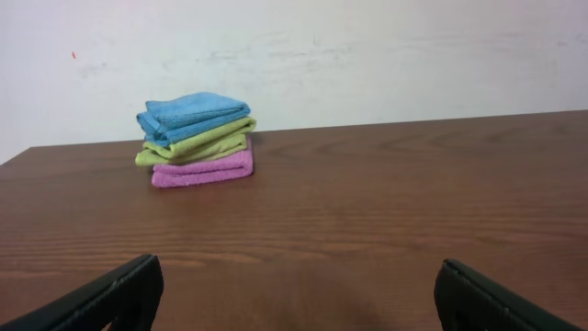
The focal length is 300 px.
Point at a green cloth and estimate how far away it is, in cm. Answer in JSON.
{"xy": [221, 142], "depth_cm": 48.3}
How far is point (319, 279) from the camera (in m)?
0.298
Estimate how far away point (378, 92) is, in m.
0.628
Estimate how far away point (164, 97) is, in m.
0.636
